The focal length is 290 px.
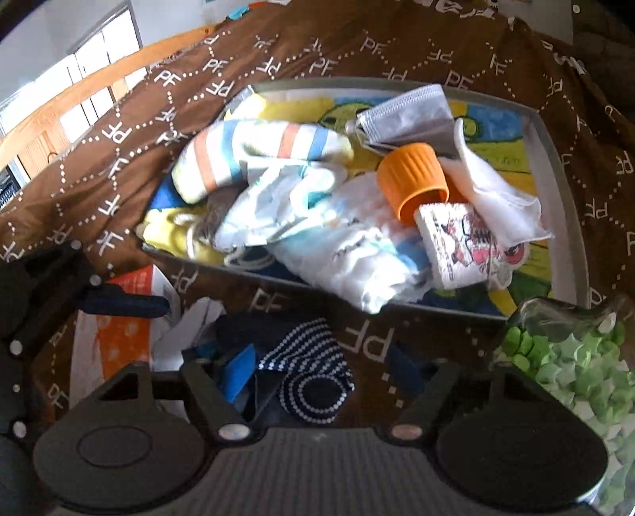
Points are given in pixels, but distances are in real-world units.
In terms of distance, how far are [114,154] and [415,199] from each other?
348 millimetres

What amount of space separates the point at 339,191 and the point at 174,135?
0.224 meters

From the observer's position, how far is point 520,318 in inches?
4.80

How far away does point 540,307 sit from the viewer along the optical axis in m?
0.114

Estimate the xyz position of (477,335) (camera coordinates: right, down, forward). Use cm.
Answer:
(10.4, 4.0, 17.2)

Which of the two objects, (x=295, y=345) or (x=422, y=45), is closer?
(x=295, y=345)

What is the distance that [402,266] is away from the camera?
153 mm

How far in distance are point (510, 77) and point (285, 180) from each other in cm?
33.6

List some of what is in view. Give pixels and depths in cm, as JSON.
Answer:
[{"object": "orange cap", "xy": [413, 178], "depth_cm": 16.2}, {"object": "grey tray", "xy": [559, 205], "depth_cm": 18.8}, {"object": "dark striped sock", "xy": [313, 382], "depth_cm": 15.8}, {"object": "face mask", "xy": [409, 115], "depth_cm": 21.2}]

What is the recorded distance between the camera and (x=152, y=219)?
0.236 m

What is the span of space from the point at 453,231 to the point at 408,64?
0.278m

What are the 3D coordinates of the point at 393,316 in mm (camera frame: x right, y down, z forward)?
(49, 27, 193)

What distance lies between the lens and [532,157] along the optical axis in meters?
0.230

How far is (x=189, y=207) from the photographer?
25.7 cm

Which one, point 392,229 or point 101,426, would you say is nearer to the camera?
point 101,426

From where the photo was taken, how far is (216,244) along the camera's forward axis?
19.2 centimetres

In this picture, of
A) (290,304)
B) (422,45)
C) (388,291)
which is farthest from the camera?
(422,45)

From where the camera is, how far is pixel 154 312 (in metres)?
0.156
